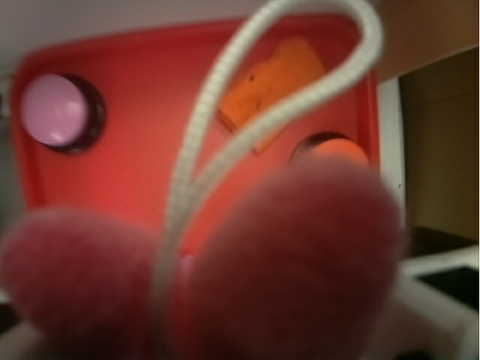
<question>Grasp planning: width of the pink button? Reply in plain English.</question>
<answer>6.6 cm</answer>
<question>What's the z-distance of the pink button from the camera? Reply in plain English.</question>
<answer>It's about 22.6 cm away.</answer>
